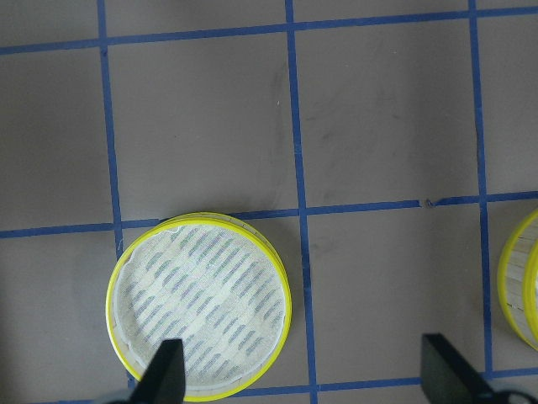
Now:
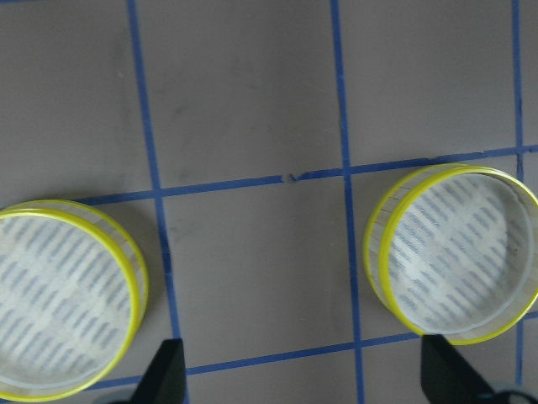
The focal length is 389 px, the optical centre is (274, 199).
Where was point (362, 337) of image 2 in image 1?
[494, 368]
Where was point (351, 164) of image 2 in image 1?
[487, 192]
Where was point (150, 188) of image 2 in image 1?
[297, 207]
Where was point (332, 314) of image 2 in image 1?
[464, 341]
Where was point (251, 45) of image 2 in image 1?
[397, 79]
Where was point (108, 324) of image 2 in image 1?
[254, 332]
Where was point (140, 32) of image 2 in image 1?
[299, 67]
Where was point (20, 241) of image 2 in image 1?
[184, 249]
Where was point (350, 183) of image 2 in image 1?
[485, 210]
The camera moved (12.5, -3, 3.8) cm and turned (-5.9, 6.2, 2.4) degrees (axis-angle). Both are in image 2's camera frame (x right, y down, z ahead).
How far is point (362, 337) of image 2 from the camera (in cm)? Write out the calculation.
Same point in image 1: (494, 368)
Lens distortion: small
With the camera's turn undone = (494, 368) rotated by (5.9, -6.2, -2.4) degrees = (440, 307)
Parallax in x = 440 − 362 = 78 px
Pixels from centre = 440 − 274 = 166 px
Depth = (focal length × move right − pixels from centre × move ahead) ÷ parallax = (389 × 12.5 − 166 × 3.8) ÷ 78 = (4862.5 − 630.8) ÷ 78 = 4231.7 ÷ 78 = 54.3 cm
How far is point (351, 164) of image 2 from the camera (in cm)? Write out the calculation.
Same point in image 1: (487, 192)
Lens distortion: small
With the camera's turn undone = (487, 192) rotated by (5.9, -6.2, -2.4) degrees = (435, 145)
Parallax in x = 435 − 351 = 84 px
Pixels from centre = 435 − 274 = 161 px
Depth = (focal length × move right − pixels from centre × move ahead) ÷ parallax = (389 × 12.5 − 161 × 3.8) ÷ 84 = (4862.5 − 611.8) ÷ 84 = 4250.7 ÷ 84 = 50.6 cm
